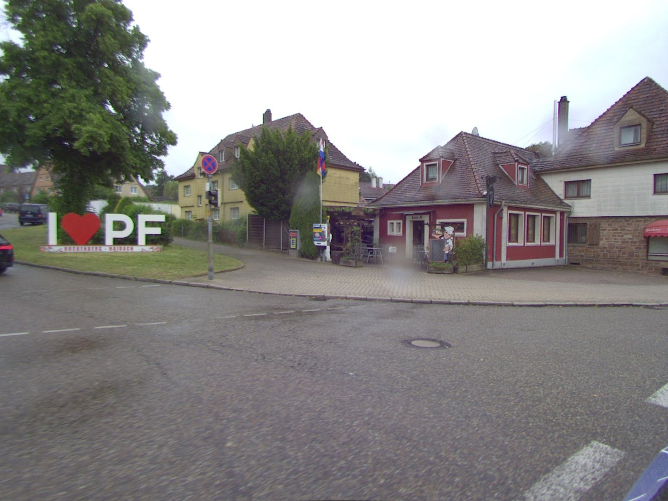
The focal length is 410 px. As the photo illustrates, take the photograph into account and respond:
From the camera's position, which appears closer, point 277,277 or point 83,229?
point 277,277

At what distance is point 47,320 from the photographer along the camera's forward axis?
7.56 metres

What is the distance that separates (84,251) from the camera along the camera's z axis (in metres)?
18.8

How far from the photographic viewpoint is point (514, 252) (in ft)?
70.3

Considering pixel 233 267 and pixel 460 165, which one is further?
pixel 460 165

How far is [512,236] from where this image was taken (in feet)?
71.3

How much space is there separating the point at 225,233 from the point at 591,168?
23012 mm

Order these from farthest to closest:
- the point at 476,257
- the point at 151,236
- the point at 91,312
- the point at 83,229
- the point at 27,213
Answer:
the point at 27,213 > the point at 151,236 > the point at 83,229 > the point at 476,257 > the point at 91,312

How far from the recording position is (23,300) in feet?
30.8

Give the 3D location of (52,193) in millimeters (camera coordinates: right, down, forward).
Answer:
(-16167, -3170, 24114)

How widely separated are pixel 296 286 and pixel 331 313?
13.9 feet

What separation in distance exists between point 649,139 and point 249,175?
22.0 meters

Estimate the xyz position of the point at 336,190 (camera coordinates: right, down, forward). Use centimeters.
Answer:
(20, -497, 3556)

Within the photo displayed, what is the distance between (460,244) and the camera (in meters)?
17.7

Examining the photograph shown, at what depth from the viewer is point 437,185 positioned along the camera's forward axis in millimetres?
22138

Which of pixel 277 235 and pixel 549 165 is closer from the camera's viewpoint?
pixel 277 235

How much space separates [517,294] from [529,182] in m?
13.2

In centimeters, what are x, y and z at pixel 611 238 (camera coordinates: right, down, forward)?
(1610, -68, 2373)

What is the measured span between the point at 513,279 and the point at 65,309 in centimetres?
1467

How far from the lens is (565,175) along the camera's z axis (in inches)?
1001

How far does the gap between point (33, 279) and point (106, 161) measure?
1393 centimetres

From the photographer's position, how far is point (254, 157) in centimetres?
2142

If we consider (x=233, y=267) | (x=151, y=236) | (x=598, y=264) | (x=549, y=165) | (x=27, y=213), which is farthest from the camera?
(x=27, y=213)
